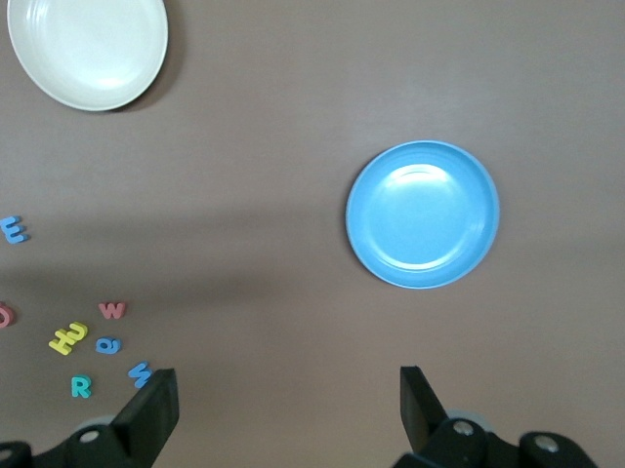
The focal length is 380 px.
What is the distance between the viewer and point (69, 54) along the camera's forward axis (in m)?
0.481

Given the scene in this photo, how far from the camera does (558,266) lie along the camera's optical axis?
0.524m

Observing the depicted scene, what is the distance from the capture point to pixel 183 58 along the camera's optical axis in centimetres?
48.8

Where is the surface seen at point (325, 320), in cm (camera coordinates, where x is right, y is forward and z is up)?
(1.6, 54.9, -12.3)

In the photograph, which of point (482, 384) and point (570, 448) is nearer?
point (570, 448)

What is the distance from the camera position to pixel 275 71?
0.489 m

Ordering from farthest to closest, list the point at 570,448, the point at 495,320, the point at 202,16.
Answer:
the point at 495,320, the point at 202,16, the point at 570,448

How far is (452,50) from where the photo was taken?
47.8cm

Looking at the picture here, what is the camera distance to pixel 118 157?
0.514m

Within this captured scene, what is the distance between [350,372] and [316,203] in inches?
10.17

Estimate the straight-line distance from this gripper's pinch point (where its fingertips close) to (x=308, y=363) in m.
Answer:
0.419

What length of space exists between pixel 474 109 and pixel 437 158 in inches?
3.11

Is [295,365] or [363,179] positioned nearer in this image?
[363,179]

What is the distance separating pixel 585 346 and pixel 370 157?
0.418 meters

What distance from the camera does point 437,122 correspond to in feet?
1.624

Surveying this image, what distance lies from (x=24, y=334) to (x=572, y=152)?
2.713ft

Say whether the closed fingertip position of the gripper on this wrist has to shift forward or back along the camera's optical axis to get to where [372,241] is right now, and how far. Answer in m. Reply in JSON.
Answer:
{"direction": "forward", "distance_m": 0.354}

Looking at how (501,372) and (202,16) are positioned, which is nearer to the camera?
(202,16)

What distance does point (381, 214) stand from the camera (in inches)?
20.21

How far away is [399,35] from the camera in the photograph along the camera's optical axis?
47.7 centimetres

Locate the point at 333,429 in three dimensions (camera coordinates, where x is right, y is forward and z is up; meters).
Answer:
(0.029, 0.581, -0.301)

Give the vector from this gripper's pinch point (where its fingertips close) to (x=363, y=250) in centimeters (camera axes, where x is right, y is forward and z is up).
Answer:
(7.7, 34.8, 4.0)

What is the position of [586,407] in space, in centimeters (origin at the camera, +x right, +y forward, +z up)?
(40.8, 56.2, -25.8)

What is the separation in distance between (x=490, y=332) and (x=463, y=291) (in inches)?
3.04

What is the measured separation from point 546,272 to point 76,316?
2.246 ft

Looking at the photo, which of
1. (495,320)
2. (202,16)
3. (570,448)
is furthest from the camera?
(495,320)

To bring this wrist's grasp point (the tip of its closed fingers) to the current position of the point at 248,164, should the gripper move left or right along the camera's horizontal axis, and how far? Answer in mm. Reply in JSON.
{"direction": "left", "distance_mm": 79}
